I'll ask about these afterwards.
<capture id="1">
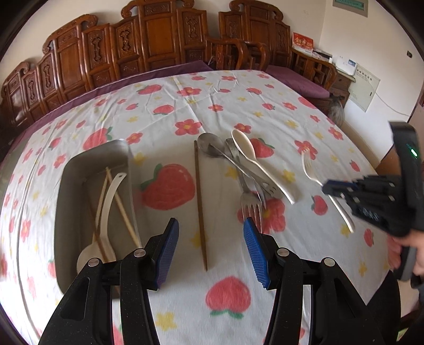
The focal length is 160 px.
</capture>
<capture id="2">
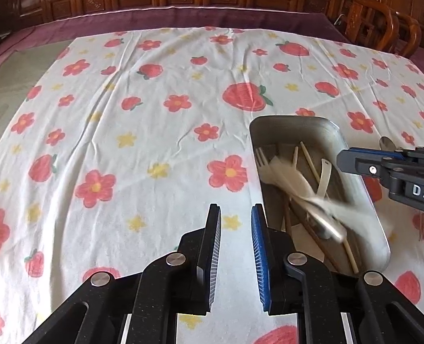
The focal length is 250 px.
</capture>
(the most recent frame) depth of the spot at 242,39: 52.9 cm
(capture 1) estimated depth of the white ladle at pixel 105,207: 17.6 cm
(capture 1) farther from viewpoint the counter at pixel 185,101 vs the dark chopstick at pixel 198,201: The counter
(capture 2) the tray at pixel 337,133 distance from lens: 28.5 cm
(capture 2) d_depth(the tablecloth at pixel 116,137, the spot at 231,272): 10.3 cm
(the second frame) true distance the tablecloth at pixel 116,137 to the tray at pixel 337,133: 30.3 cm
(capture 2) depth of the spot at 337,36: 85.7 cm
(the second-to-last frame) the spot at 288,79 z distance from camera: 79.8 cm
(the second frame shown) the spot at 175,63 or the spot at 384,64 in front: The spot at 175,63
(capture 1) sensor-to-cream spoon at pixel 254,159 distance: 25.8 cm
